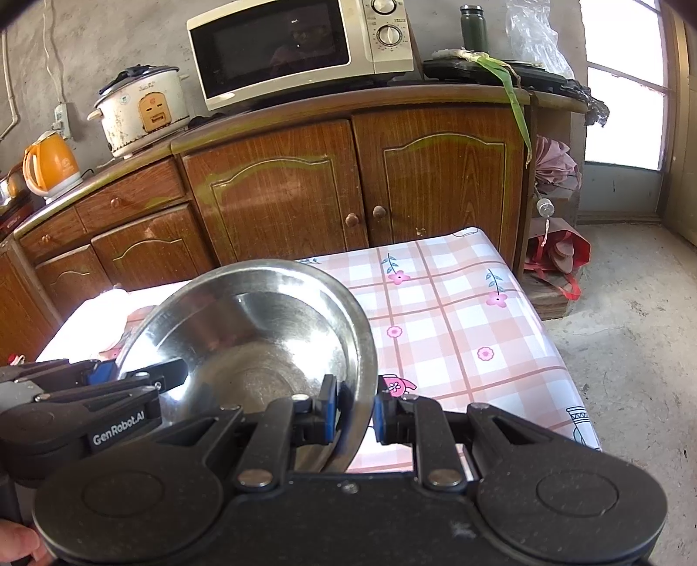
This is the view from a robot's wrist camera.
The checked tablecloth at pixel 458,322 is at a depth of 38.3 centimetres.
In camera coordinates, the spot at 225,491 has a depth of 5.1 centimetres.
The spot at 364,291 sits 46.4 centimetres from the camera.
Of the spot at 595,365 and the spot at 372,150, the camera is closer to the spot at 372,150.
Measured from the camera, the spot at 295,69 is 53.2 centimetres away.
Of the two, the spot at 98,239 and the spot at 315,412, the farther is the spot at 98,239.
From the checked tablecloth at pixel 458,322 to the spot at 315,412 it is 31.9 centimetres.
